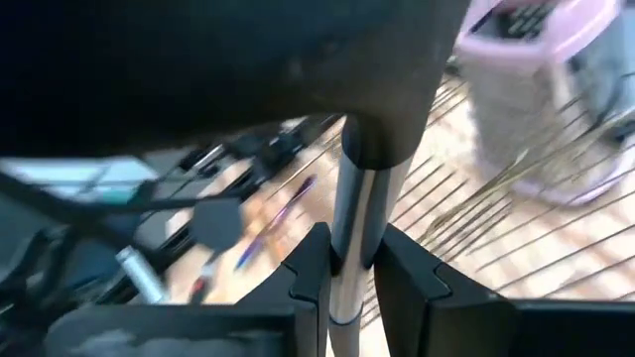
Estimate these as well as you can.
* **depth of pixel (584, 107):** 27.1 centimetres
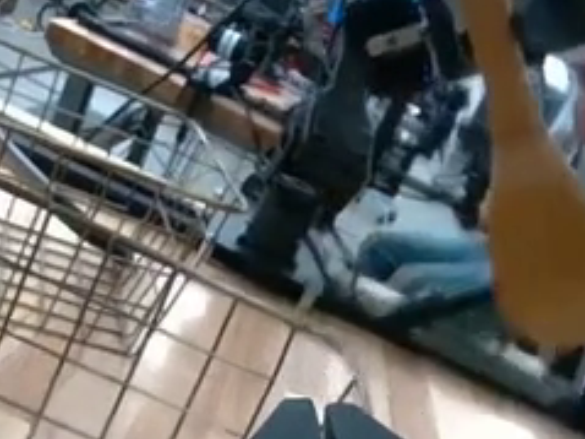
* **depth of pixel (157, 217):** 69.0 centimetres
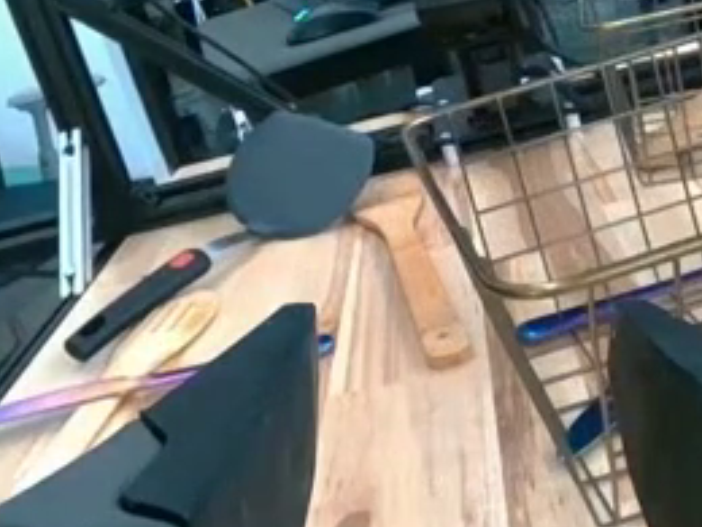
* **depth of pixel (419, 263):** 57.1 centimetres
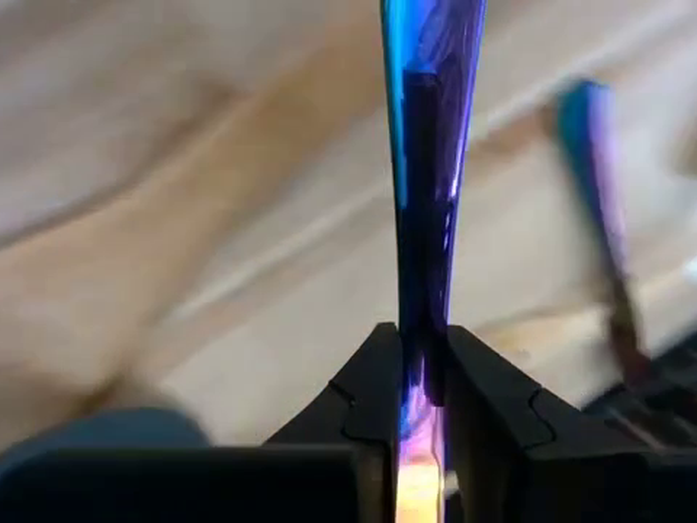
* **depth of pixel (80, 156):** 11.9 centimetres
